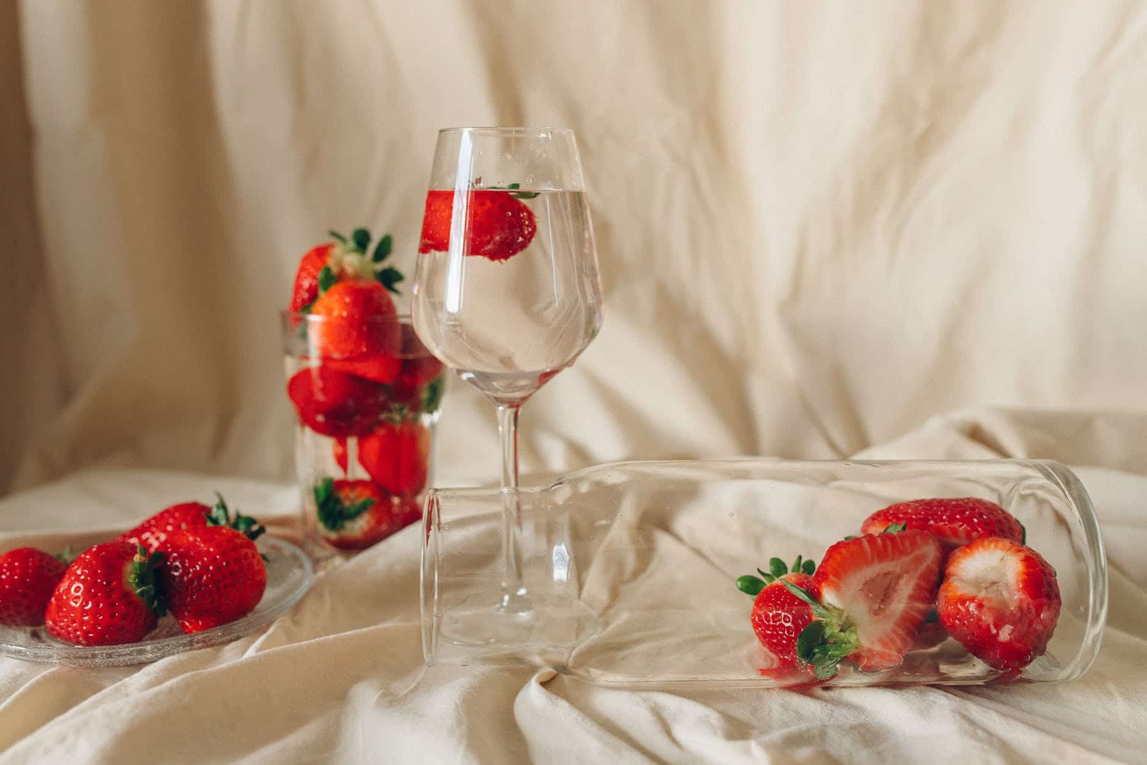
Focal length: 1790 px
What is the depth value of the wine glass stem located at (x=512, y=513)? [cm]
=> Depth: 70.0 centimeters.
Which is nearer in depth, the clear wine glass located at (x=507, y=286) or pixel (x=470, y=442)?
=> The clear wine glass located at (x=507, y=286) is closest.
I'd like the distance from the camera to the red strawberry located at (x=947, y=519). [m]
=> The camera is 0.671 meters from the red strawberry located at (x=947, y=519).
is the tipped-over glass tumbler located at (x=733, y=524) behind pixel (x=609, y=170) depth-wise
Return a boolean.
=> False
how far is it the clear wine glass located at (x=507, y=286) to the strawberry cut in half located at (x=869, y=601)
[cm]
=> It comes to 18.2 centimeters.
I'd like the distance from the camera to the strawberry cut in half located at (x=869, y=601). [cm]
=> The camera is 64.0 centimeters from the strawberry cut in half located at (x=869, y=601).
